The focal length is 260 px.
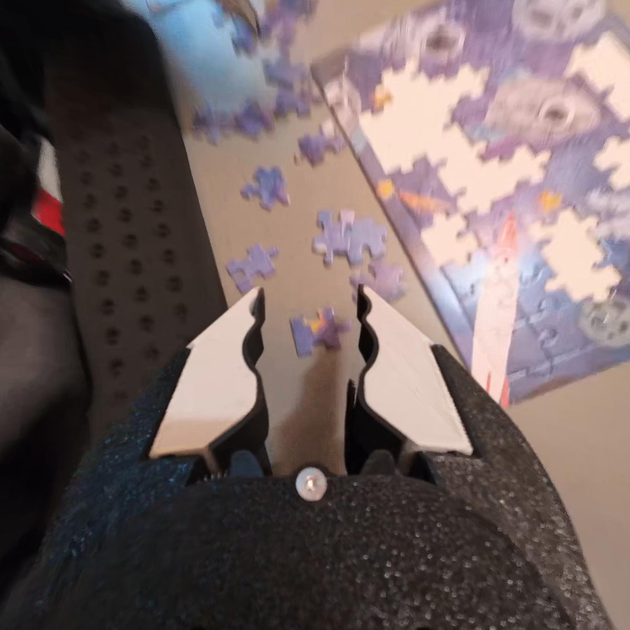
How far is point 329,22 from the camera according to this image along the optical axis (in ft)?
0.76

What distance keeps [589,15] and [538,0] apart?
3.9 centimetres

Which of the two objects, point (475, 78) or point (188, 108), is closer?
point (475, 78)

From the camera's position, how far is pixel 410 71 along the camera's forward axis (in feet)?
0.70

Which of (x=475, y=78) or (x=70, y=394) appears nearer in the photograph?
(x=70, y=394)

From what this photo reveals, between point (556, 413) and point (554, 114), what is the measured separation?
20.6 centimetres

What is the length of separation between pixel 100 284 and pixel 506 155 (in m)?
0.30

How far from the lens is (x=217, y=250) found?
0.682ft

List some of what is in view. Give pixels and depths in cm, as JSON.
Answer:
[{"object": "board", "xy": [477, 170], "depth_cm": 19.0}]

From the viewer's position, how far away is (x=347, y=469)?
166 mm

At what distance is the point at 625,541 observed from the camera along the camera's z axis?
14.0 centimetres

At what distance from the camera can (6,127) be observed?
0.21m

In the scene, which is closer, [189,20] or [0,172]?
[0,172]

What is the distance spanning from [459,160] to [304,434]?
0.22 m

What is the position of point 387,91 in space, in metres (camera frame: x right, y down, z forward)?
(0.058, -0.179, 0.212)

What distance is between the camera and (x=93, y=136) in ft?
0.70

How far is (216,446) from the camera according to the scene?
62 millimetres

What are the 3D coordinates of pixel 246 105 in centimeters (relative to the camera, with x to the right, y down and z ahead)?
(-5.9, -18.1, 22.8)
